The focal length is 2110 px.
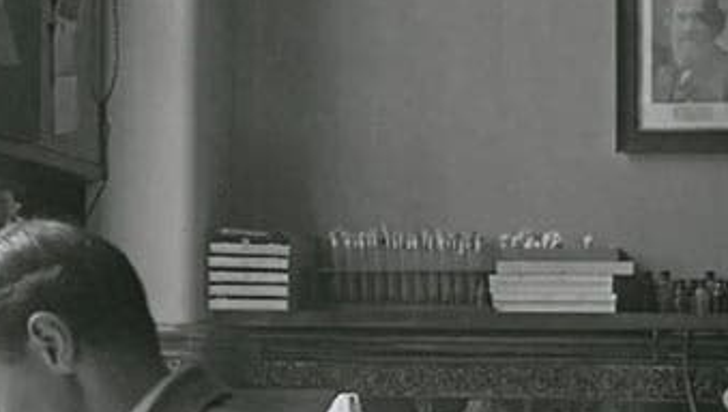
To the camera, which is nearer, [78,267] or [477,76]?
[78,267]

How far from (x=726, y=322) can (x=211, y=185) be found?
191 centimetres

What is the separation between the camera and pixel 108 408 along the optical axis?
7.29 feet

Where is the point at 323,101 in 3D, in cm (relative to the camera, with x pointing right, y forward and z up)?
(-15, 798, 39)

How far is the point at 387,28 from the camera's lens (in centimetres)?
797

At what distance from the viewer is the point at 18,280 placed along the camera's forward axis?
7.22 feet

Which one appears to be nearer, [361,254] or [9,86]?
[9,86]

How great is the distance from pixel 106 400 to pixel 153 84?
534cm

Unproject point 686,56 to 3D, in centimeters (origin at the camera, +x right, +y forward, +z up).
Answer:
(118, 774, 54)

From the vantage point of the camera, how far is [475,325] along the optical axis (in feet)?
24.7

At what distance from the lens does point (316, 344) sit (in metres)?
7.65

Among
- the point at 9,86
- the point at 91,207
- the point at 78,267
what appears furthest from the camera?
the point at 91,207

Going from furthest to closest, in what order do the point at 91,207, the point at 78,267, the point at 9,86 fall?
the point at 91,207
the point at 9,86
the point at 78,267

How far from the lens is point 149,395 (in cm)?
220

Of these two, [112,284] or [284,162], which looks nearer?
[112,284]

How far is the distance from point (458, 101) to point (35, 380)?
575 centimetres

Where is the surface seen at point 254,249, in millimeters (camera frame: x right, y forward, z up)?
(-390, 7484, -157)

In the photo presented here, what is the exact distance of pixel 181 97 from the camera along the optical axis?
750 centimetres

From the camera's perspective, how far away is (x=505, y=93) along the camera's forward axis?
7.87 metres

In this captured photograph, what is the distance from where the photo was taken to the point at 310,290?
7.75 metres

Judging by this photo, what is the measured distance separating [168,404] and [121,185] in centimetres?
535

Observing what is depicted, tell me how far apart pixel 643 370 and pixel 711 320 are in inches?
13.2

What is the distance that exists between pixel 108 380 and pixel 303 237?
5564mm
